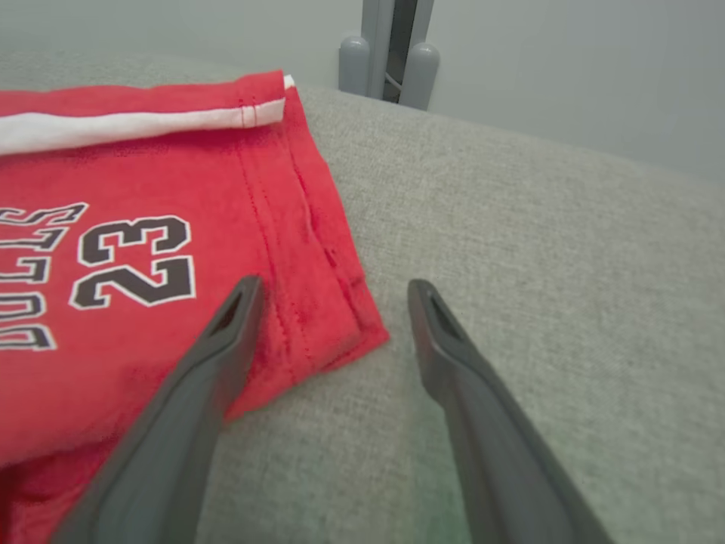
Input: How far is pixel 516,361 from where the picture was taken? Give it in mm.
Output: Maybe 105 mm.
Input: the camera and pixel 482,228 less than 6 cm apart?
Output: No
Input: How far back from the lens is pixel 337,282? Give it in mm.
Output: 111 mm.
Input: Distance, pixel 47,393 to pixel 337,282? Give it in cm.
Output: approx 7.5 cm
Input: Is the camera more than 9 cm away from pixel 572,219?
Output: Yes
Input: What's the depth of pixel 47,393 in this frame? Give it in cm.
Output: Roughly 7.2 cm.
